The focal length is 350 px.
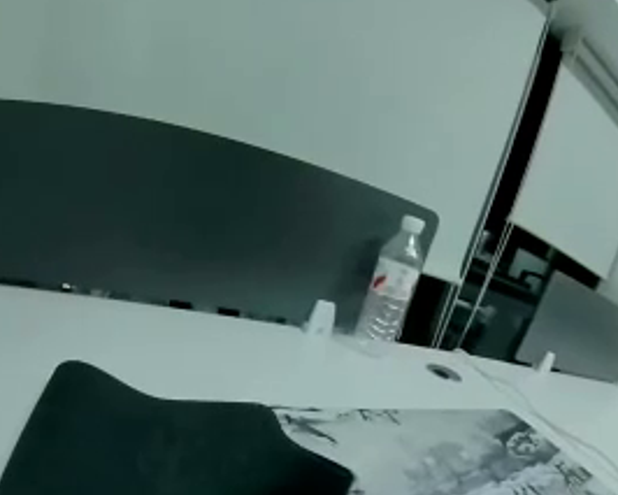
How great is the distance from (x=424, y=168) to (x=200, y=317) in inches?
22.32

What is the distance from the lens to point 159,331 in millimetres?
431

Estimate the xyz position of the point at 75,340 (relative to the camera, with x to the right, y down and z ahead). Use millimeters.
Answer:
(-261, 85, 356)

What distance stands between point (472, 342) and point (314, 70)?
2.840 feet

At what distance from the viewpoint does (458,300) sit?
0.97 m

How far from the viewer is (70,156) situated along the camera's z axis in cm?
44.2

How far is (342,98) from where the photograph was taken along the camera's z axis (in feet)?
2.33

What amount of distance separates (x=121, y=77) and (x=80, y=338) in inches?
18.02

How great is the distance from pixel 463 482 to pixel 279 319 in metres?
0.38

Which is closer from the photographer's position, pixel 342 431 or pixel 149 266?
pixel 342 431

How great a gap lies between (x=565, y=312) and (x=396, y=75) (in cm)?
67.9

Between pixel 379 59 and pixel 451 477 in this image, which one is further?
pixel 379 59

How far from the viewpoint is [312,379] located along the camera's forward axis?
0.40m

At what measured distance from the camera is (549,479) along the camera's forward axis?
0.884 ft

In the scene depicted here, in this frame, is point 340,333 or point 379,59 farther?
point 379,59

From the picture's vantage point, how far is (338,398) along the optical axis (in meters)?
0.36

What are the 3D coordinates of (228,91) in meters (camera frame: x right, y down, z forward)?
(-0.144, -0.281, 0.653)

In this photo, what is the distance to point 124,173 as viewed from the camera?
18.28 inches

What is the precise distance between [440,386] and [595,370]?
80.2 centimetres

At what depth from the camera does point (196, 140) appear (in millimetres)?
480

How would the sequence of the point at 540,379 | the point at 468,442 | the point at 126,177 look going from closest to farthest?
the point at 468,442
the point at 126,177
the point at 540,379

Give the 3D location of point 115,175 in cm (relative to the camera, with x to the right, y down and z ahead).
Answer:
(-25.1, -10.3, 46.2)

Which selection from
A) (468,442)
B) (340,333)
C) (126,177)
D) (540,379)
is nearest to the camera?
(468,442)
